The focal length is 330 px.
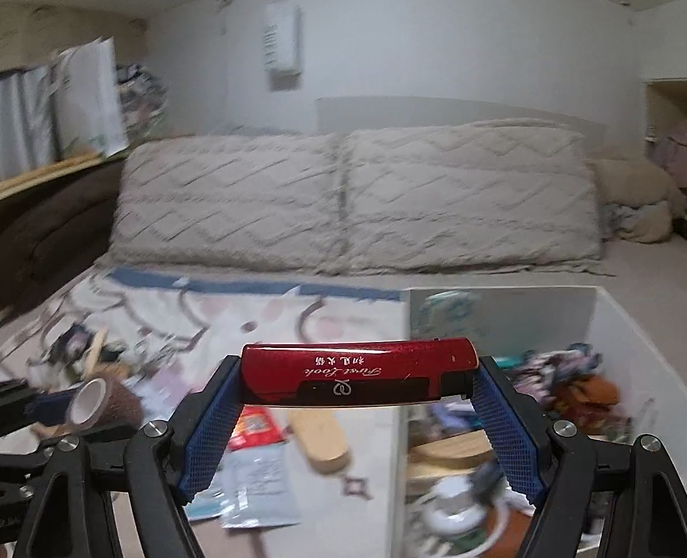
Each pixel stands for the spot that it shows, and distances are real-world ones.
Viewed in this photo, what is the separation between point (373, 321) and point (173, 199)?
0.624m

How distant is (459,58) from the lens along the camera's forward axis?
0.970m

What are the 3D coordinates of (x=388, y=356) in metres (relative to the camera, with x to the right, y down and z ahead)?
(0.014, 0.025, 0.106)

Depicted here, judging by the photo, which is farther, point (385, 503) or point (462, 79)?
point (462, 79)

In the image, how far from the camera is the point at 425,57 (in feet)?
3.261

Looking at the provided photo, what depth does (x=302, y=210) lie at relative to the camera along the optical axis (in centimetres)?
77.8

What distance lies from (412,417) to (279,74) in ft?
4.050

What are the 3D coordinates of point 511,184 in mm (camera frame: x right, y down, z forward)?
(401, -226, 708)

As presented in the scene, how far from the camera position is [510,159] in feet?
2.353

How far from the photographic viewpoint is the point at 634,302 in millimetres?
500

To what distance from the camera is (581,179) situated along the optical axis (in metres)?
0.677

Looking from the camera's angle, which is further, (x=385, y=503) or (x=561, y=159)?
(x=561, y=159)

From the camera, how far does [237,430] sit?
31.8 cm

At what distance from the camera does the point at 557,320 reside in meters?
0.364

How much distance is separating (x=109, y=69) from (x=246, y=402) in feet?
3.651

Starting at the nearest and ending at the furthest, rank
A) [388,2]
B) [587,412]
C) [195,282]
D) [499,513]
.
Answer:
[499,513] → [587,412] → [195,282] → [388,2]

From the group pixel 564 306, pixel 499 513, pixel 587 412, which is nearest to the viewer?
pixel 499 513

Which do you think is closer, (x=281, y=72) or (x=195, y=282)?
(x=195, y=282)

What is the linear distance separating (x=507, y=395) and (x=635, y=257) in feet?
3.184

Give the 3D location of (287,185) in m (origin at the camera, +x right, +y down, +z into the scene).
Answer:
(-0.139, -0.227, 0.787)

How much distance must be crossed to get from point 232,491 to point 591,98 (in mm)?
1563

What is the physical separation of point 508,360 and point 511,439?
0.354 m

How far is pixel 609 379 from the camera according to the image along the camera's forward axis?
0.293m
